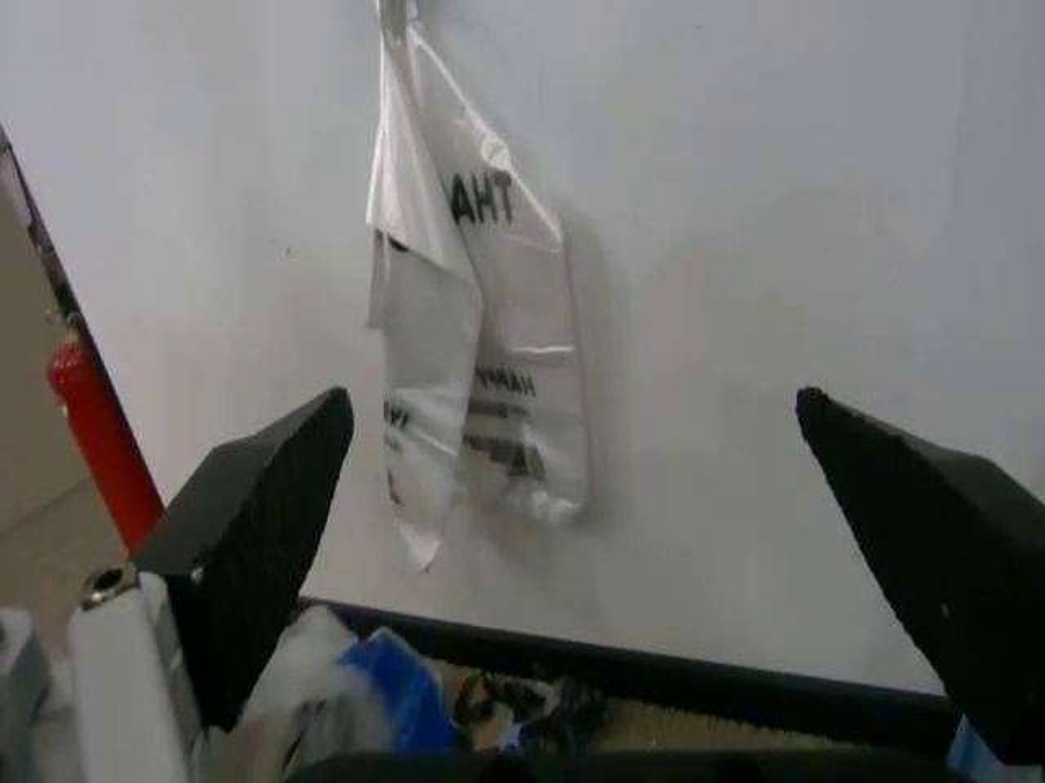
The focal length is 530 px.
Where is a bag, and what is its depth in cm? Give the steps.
Location: (474, 294)
Edge pixels: (374, 287), (565, 266)
Apparent size = √((565 − 374)² + (287 − 266)²) = 192 px
Real size ≈ 18.3 cm
Depth = focal length × real size ÷ apparent size = 530 × 18.3 ÷ 192 = 50.5 cm
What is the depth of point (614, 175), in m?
0.43
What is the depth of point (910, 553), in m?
0.09
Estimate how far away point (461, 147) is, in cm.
46.6
